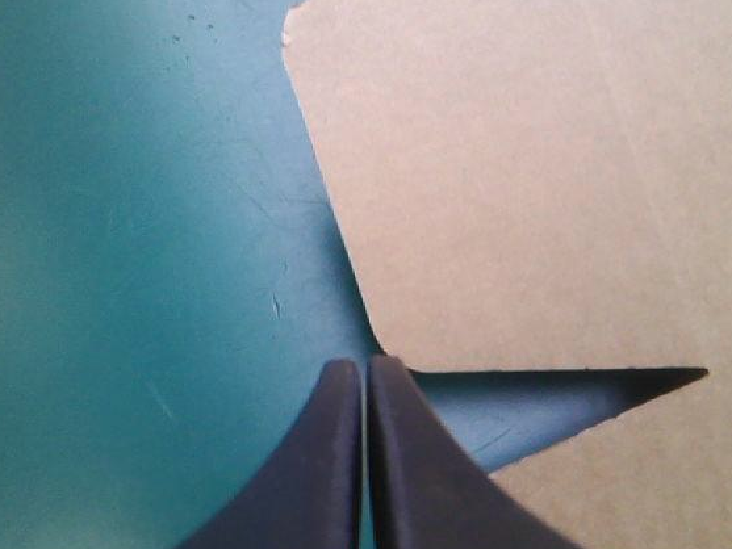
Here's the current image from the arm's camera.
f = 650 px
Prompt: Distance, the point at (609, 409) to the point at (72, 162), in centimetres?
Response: It comes to 24.0 centimetres.

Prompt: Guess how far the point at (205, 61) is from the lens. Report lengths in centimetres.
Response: It's 29.6 centimetres away.

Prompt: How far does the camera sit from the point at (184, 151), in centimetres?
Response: Looks like 28.1 centimetres.

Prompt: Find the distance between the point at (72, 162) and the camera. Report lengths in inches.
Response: Its depth is about 11.0 inches.

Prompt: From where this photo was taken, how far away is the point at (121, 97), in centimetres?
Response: Close to 29.0 centimetres.

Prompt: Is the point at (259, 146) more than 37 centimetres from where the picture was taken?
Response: No

